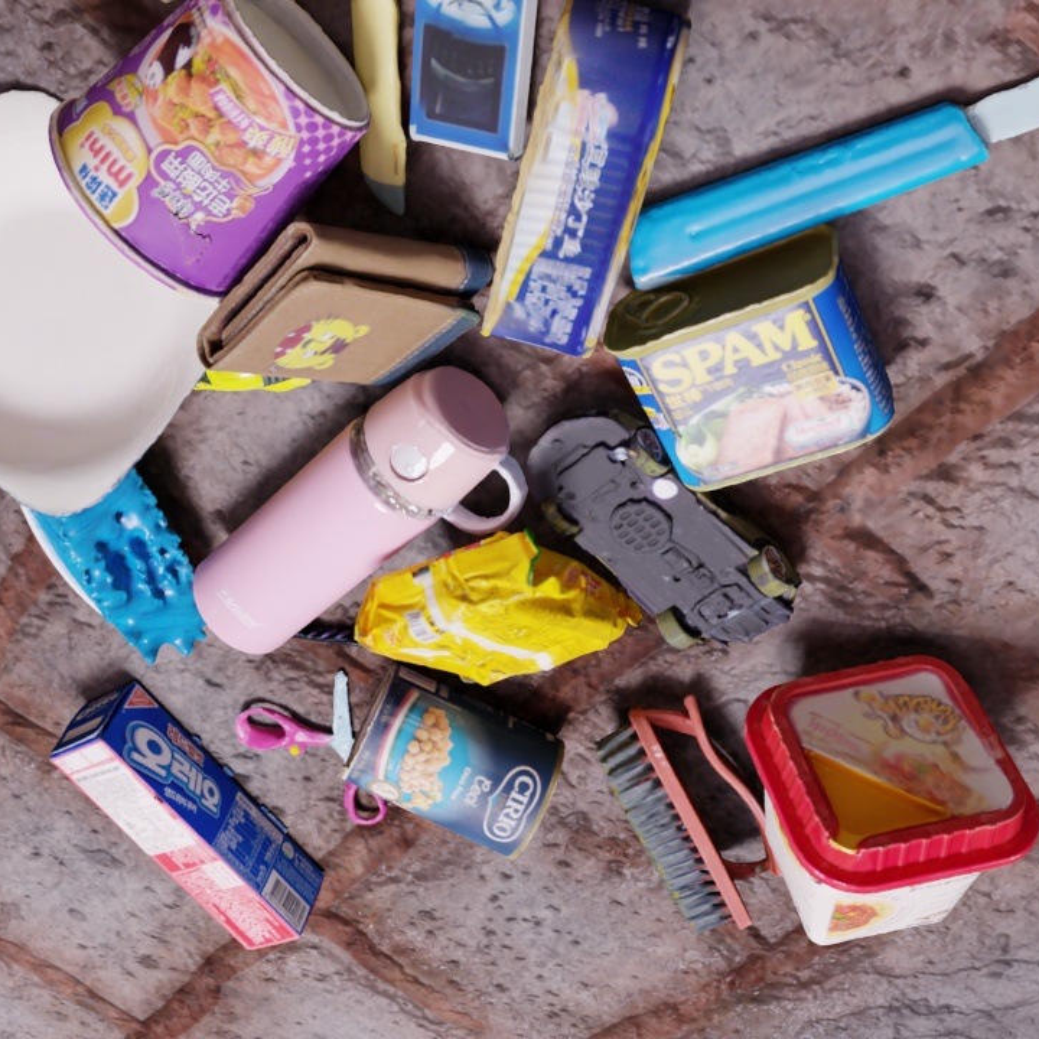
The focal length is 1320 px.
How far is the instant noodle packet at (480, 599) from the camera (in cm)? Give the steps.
Edge pixels: (354, 635), (642, 615)
Physical size across the line of sight ≈ 14.7 cm
Apparent size = √((642 − 354)² + (635 − 615)²) = 289 px
Depth = focal length × physical size / apparent size = 1320 × 14.7 / 289 = 67.1 cm
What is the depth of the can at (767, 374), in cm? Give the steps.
Edge pixels: (641, 406), (868, 326)
Physical size across the line of sight ≈ 10.4 cm
Apparent size = √((868 − 641)² + (406 − 326)²) = 241 px
Depth = focal length × physical size / apparent size = 1320 × 10.4 / 241 = 57.0 cm
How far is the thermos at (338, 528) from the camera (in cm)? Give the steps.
Edge pixels: (193, 594), (509, 423)
Physical size across the line of sight ≈ 18.5 cm
Apparent size = √((509 − 193)² + (594 − 423)²) = 359 px
Depth = focal length × physical size / apparent size = 1320 × 18.5 / 359 = 68.0 cm
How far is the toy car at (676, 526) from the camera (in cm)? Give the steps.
Edge pixels: (555, 423), (764, 633)
Physical size across the line of sight ≈ 14.5 cm
Apparent size = √((764 − 555)² + (633 − 423)²) = 296 px
Depth = focal length × physical size / apparent size = 1320 × 14.5 / 296 = 64.7 cm
